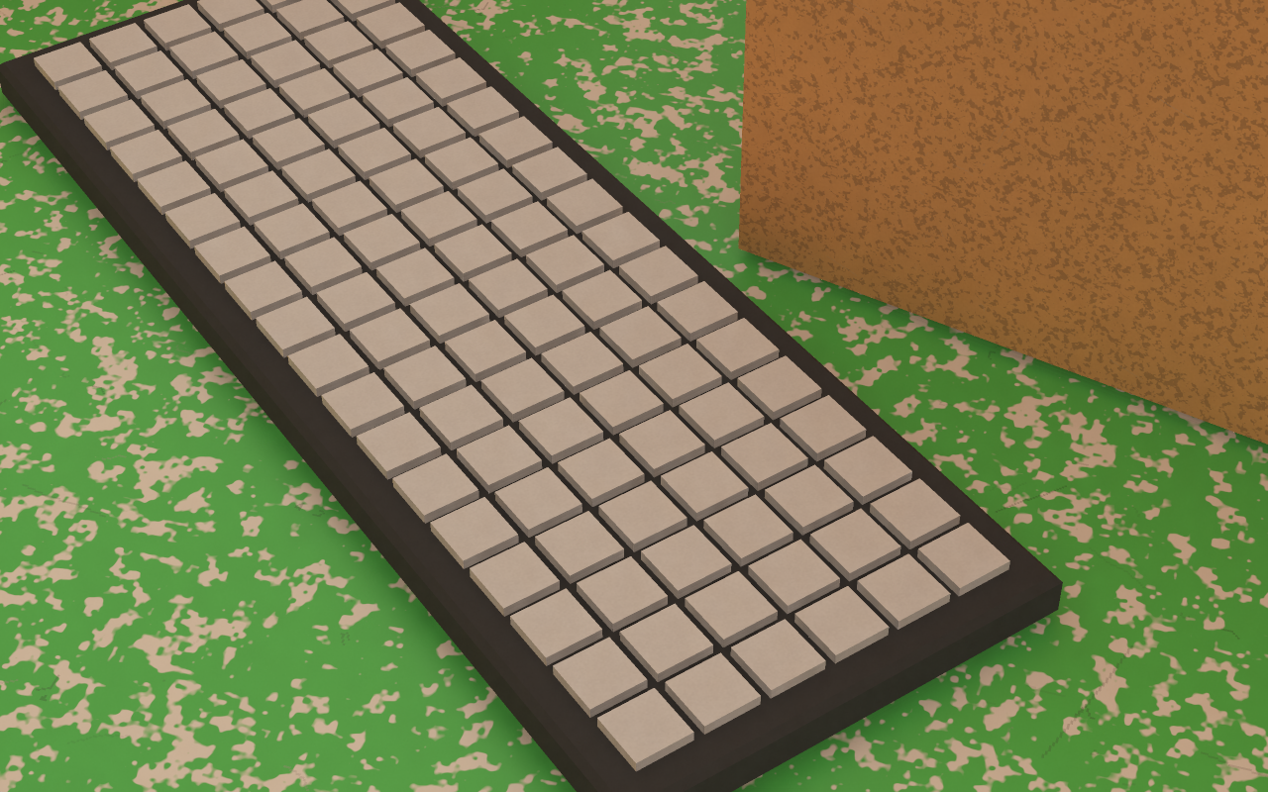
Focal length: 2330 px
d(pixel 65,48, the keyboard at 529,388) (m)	0.221
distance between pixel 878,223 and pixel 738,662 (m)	0.154
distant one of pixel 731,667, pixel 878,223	pixel 878,223
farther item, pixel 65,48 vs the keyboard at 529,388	pixel 65,48
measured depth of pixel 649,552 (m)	0.574
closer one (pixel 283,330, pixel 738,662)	pixel 738,662
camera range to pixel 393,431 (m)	0.607
